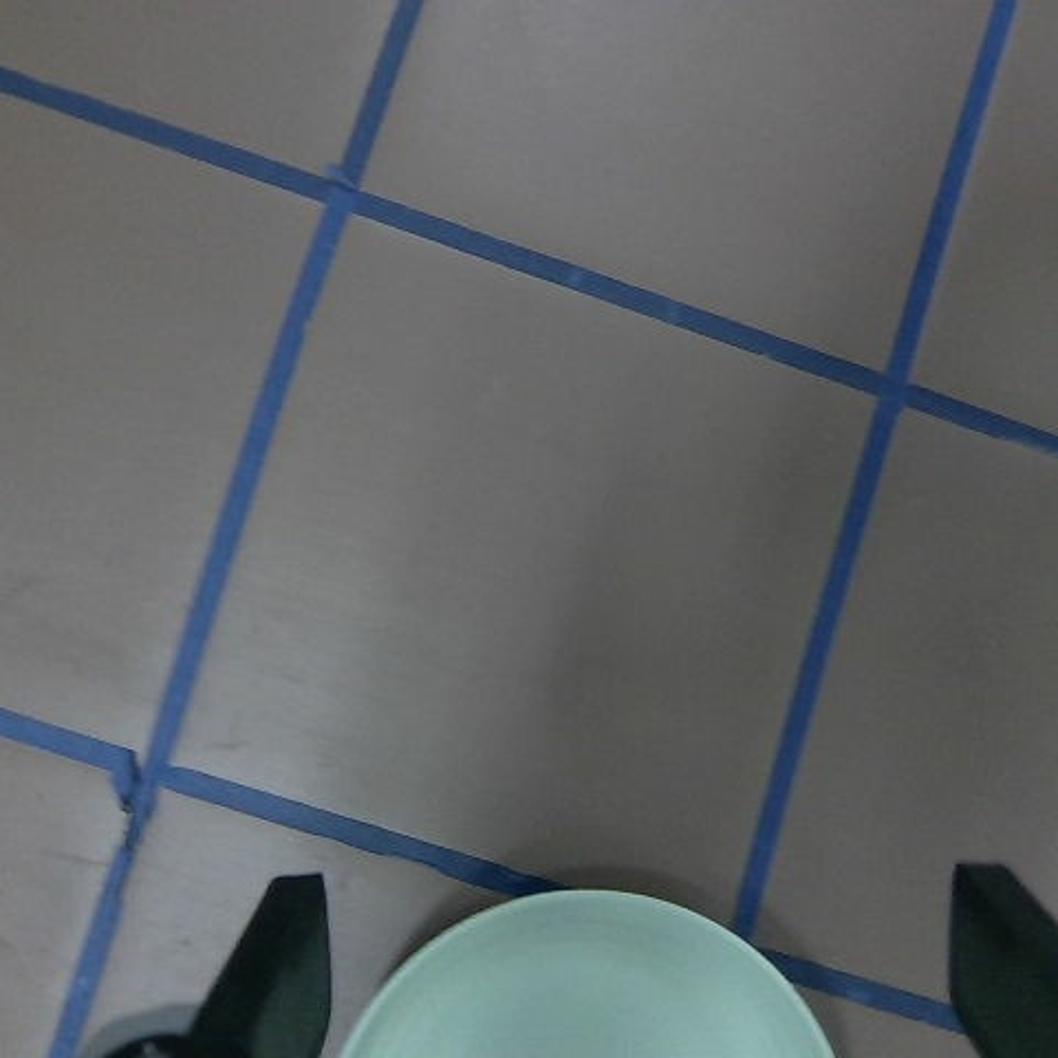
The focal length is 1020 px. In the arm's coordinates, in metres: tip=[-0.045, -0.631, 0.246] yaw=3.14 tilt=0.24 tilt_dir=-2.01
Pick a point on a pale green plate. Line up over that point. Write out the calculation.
Pale green plate: pixel (558, 975)
Going straight down, the gripper lands at: (525, 742)
Error right in the picture ≈ 0.011 m
Error up in the picture ≈ -0.090 m
Picture right, in the arm's axes = (cos(yaw), sin(yaw)) = (cos(3.14), sin(3.14)) = (-1.000, 0.002)
Picture up, in the arm's axes = (-sin(yaw), cos(yaw)) = (-0.002, -1.000)
Move = error right × picture right + error up × picture up = 0.011 × (-1.000, 0.002) + (-0.090) × (-0.002, -1.000) = (-0.011, 0.090) m
Target = tip + move = (-0.045, -0.631) + (-0.011, 0.090) = (-0.056, -0.541) m
Length of the move = √((-0.011)² + 0.090²) = 0.091 m
Lined up before the move (within 0.02 m)? 0.091 ≥ 0.02, so no
